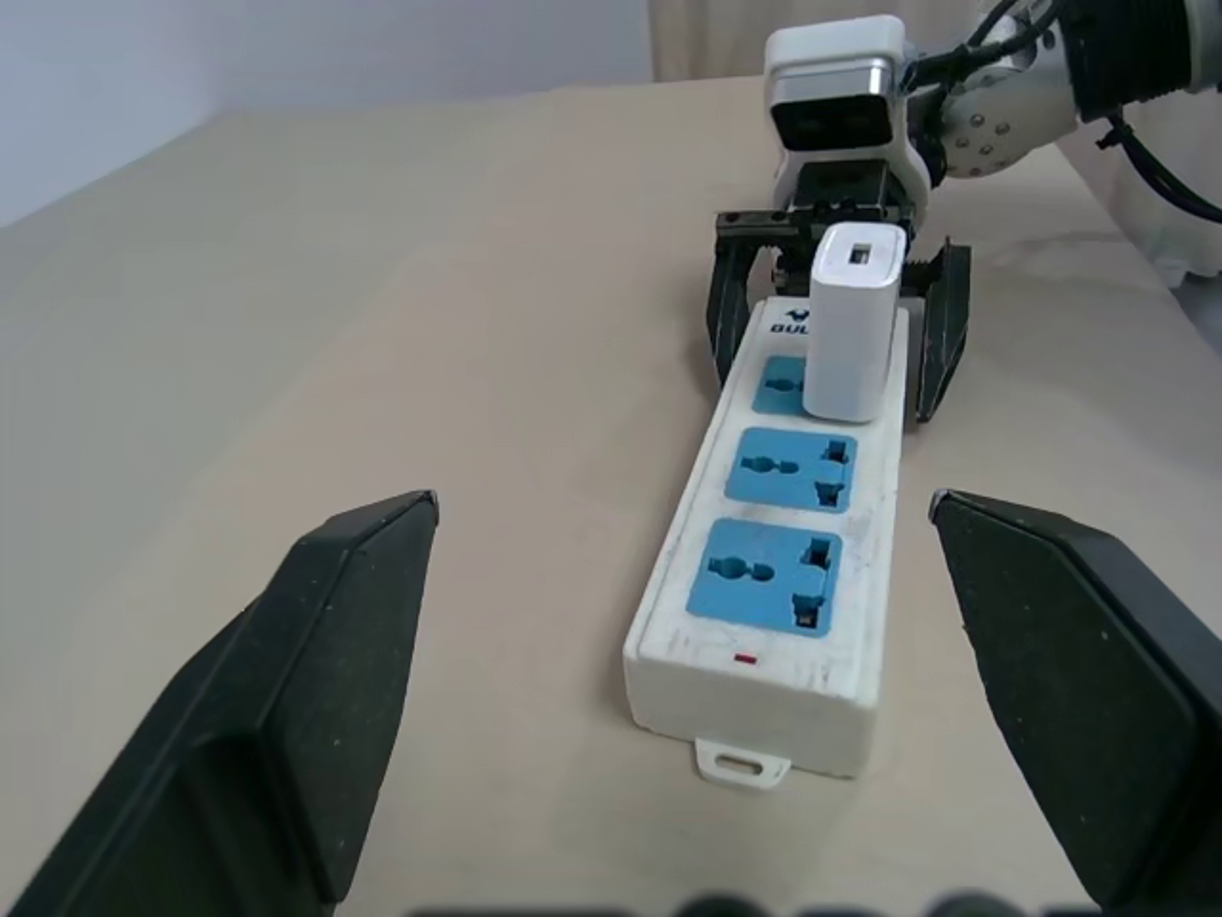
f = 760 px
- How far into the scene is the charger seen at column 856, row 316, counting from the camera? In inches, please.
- About 8.2 in.
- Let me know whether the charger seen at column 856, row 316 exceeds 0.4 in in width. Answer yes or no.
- Yes.
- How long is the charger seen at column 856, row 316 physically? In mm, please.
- About 60 mm.
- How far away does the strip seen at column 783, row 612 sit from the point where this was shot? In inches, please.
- About 7.2 in.
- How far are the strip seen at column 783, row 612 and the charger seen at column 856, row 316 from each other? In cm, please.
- About 8.6 cm.
